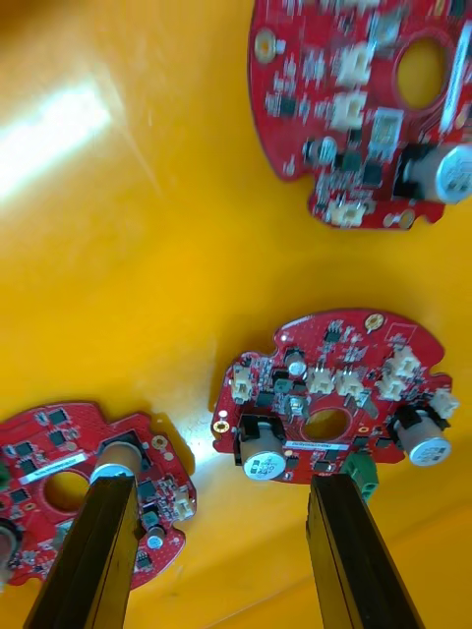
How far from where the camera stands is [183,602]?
0.194m

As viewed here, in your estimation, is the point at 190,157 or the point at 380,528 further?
the point at 380,528

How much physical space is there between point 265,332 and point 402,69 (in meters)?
0.094

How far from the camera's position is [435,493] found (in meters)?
0.188

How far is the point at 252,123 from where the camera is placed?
0.384ft

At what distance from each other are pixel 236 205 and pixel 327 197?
29 mm

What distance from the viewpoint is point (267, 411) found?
14.7cm

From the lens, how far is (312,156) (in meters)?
0.109

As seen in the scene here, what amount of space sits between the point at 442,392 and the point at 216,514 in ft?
0.363

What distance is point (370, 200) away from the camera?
121 mm

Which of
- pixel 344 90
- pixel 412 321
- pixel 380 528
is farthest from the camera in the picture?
pixel 380 528

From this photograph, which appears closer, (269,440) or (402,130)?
(402,130)

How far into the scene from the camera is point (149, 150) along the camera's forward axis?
11.6 centimetres

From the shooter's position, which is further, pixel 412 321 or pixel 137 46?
pixel 412 321

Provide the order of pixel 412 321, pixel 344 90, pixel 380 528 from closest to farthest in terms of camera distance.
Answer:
pixel 344 90, pixel 412 321, pixel 380 528

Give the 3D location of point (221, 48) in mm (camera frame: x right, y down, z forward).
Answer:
(-1, -73, 109)

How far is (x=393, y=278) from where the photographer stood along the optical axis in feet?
0.467

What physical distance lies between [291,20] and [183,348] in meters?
0.104

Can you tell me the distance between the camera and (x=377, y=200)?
0.397 feet

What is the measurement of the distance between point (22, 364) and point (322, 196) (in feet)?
0.383

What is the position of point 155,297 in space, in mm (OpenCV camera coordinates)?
(-24, -3, 134)

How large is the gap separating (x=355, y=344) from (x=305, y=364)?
0.061 ft

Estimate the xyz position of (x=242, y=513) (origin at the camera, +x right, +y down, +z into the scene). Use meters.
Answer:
(0.007, 0.096, 0.176)
